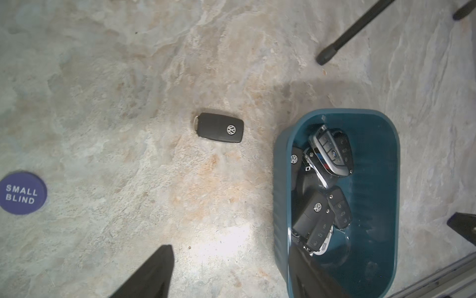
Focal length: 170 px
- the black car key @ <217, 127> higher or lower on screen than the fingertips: higher
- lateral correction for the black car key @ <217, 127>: left
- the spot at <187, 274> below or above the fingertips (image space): below
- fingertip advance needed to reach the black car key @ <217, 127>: 6 in
